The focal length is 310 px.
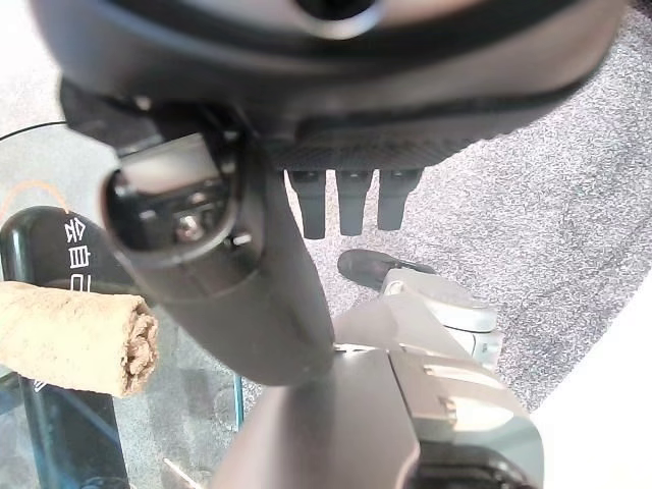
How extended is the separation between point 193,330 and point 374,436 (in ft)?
0.184

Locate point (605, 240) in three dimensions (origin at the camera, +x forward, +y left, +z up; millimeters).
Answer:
(546, -499, 24)

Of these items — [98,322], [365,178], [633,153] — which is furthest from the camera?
[633,153]

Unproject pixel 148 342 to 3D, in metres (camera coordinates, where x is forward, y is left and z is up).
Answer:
(0.331, 0.191, -0.095)

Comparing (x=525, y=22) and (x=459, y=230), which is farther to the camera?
(x=459, y=230)

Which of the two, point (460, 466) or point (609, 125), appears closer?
point (460, 466)

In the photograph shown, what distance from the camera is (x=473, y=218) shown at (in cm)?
58.6

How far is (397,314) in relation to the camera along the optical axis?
0.163 meters

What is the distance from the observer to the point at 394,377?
0.106 metres

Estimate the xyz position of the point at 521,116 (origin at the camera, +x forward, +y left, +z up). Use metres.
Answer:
(0.060, -0.038, 0.027)

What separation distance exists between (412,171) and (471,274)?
551 mm

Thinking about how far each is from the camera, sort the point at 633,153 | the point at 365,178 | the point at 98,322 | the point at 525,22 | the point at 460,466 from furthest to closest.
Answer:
the point at 633,153 > the point at 98,322 > the point at 365,178 > the point at 460,466 > the point at 525,22

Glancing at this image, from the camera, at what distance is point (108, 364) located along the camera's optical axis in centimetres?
29.7

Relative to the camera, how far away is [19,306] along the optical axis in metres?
0.300

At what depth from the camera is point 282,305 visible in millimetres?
75

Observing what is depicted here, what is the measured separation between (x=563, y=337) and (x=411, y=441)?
63.7 centimetres

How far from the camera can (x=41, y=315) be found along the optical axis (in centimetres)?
29.8

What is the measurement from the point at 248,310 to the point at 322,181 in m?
0.059

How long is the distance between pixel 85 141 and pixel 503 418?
18.65 inches

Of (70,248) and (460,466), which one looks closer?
(460,466)

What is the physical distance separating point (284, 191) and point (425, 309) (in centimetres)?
12.5

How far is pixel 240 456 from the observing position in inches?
3.49

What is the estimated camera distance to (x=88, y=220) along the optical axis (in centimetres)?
36.0
